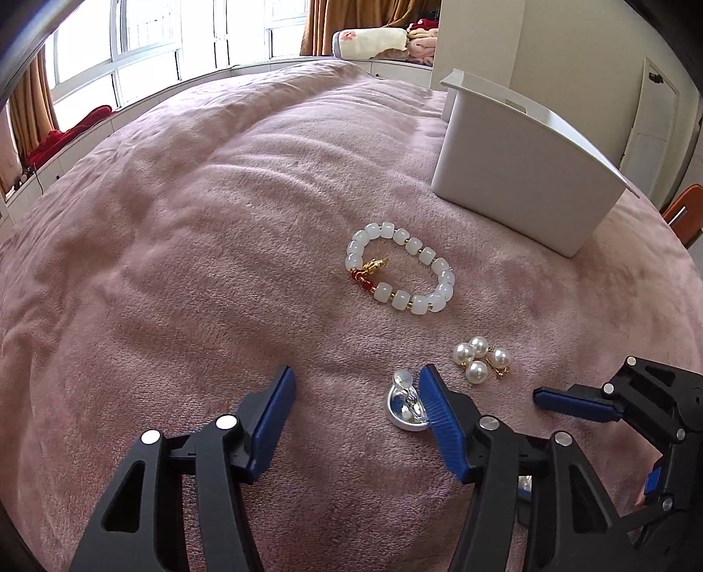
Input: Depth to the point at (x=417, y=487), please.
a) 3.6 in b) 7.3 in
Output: a
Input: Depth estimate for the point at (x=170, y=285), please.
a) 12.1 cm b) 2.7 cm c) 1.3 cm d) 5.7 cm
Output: a
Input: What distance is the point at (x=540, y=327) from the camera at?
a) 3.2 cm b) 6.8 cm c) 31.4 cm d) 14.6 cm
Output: d
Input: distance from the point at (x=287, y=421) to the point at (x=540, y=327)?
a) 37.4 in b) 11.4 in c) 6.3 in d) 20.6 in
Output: c
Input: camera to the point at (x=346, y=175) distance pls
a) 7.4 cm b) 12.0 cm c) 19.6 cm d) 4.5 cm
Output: c
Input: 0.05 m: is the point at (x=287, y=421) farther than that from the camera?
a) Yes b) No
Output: a
